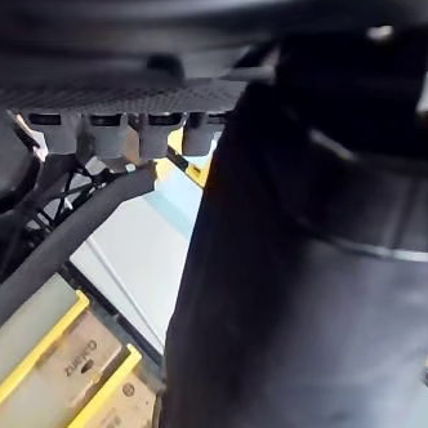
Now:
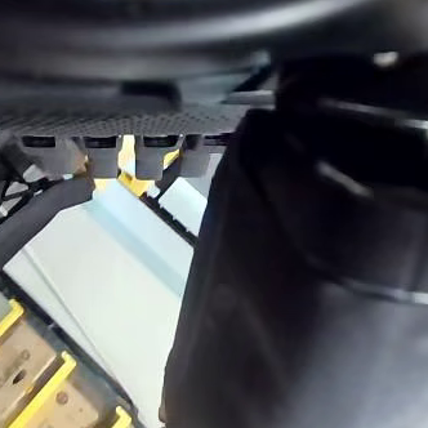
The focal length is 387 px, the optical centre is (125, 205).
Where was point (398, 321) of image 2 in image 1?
moved
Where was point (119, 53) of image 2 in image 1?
moved
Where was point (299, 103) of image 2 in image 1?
on the gripper
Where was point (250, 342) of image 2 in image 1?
on the gripper
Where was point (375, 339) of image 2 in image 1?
moved
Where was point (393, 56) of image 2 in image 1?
moved
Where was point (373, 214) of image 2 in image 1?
on the gripper
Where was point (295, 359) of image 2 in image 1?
on the gripper
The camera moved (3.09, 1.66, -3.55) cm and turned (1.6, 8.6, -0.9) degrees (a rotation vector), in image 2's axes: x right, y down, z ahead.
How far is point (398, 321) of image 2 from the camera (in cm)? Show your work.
Same point in image 1: it moved, so can't triangulate
Depth by eye ≈ 5.2 cm
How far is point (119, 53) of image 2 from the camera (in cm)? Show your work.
Same point in image 1: it moved, so can't triangulate
Depth by eye ≈ 5.4 cm
